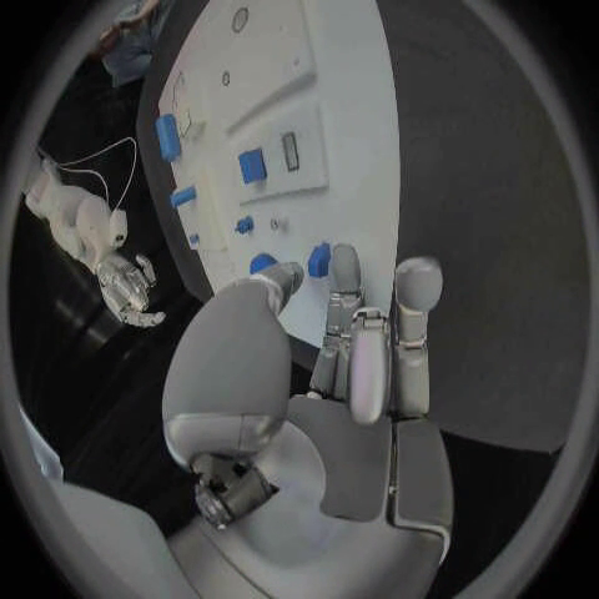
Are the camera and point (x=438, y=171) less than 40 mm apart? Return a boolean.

False

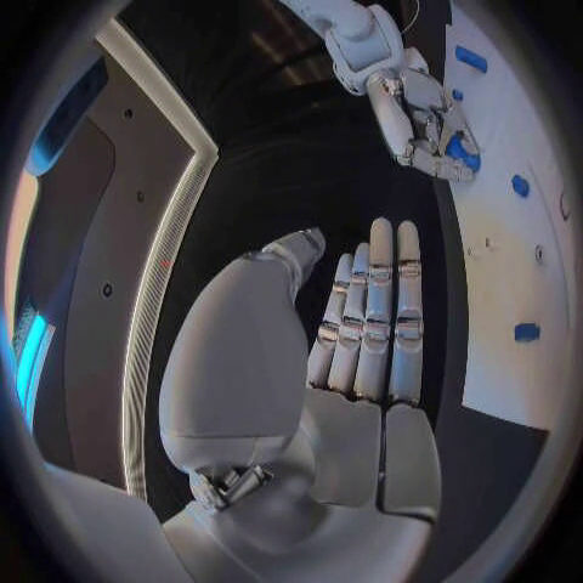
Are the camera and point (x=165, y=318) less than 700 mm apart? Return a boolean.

False

